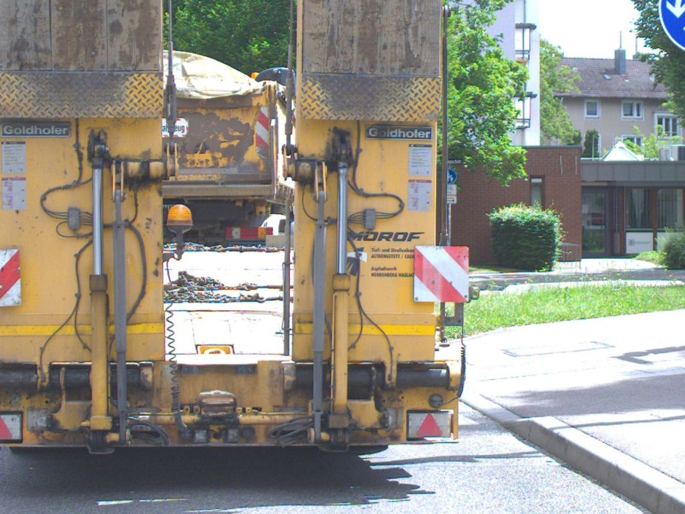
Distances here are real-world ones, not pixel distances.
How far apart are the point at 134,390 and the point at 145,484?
1.32m

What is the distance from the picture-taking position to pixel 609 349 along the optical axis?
18.3m

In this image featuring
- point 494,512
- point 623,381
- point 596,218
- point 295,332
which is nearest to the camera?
point 494,512

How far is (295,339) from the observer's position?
10.6 metres

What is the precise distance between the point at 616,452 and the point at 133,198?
3.24m

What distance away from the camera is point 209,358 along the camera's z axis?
1016 centimetres

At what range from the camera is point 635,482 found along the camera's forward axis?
33.2ft

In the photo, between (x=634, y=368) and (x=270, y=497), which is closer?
(x=270, y=497)

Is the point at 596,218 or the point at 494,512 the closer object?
the point at 494,512

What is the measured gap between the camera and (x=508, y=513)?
32.4 feet

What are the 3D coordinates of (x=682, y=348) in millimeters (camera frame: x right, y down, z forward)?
(3015, 803, 17530)

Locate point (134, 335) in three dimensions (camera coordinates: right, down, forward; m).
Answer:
(-1.02, 0.38, 9.65)

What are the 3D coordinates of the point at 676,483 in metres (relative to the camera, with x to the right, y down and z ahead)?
(1.66, 1.12, 9.87)

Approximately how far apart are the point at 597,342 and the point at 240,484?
8.87 meters

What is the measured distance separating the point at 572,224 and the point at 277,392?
47734 millimetres

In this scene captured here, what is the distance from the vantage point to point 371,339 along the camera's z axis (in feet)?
32.6

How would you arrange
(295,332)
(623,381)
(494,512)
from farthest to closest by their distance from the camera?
1. (623,381)
2. (295,332)
3. (494,512)

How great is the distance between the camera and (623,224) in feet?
223

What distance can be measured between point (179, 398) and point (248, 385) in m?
0.45

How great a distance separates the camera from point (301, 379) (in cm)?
990

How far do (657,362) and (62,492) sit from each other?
7.40 m

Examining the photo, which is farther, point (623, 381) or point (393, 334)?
point (623, 381)

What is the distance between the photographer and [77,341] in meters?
9.71
